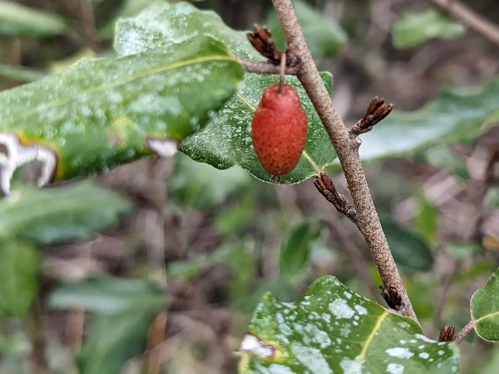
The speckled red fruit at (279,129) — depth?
I'd estimate 0.128 metres.
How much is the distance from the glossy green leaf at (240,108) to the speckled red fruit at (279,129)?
Best guess: 0.022 metres.
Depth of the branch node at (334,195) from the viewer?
0.136 metres, roughly.
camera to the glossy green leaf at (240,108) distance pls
Somewhere near 0.149 metres.
